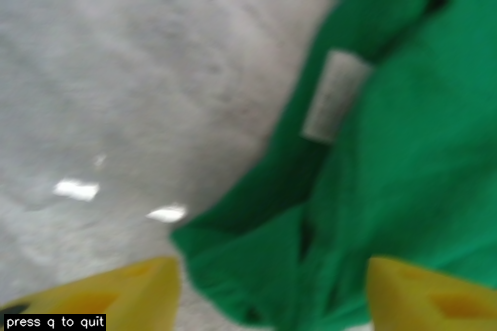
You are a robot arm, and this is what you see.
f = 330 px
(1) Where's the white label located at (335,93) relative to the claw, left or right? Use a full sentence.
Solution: In the photo, the white label located at (335,93) is found to the right of the gripper.
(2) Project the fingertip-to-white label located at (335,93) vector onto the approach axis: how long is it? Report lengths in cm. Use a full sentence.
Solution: Only counting the approach direction, the white label located at (335,93) is forward of the fingertip plane by 3.7 cm.
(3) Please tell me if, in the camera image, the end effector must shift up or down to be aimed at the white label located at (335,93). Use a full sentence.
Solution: Judging by the wrist camera, the tool tip reaches alignment with the white label located at (335,93) by moving up.
